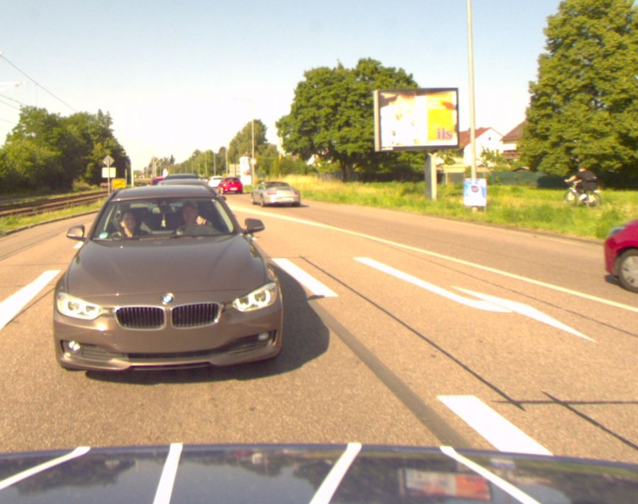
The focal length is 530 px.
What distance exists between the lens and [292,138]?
206ft

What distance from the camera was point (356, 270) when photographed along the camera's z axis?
31.6 ft

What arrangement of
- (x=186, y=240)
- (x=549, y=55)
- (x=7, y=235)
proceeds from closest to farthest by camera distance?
(x=186, y=240) → (x=7, y=235) → (x=549, y=55)

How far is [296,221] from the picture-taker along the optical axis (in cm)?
1867

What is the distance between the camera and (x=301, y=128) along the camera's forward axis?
67.1m

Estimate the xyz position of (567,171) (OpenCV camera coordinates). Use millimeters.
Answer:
(17142, -6234, 44430)

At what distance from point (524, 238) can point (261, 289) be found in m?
12.7

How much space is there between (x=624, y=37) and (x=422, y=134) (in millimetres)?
23678

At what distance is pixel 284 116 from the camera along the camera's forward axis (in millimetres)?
65891

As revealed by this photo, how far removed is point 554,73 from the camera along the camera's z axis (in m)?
43.6

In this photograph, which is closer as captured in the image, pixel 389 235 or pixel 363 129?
pixel 389 235

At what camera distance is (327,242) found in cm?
1333

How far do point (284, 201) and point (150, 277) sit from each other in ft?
65.6

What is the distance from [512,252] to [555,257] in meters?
1.13

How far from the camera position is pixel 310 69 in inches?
2640

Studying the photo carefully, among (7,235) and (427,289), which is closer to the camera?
(427,289)

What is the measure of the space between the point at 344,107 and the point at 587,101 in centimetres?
2320

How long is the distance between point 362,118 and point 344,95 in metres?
3.42

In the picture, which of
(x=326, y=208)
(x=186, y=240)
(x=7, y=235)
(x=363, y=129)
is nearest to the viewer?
(x=186, y=240)

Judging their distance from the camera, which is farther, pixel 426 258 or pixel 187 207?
pixel 426 258

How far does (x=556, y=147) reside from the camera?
44.5 metres

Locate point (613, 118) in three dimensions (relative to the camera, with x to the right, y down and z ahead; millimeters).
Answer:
(19350, -9599, 42287)

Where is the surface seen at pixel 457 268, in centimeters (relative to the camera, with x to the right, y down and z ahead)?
(221, 22, 1023)
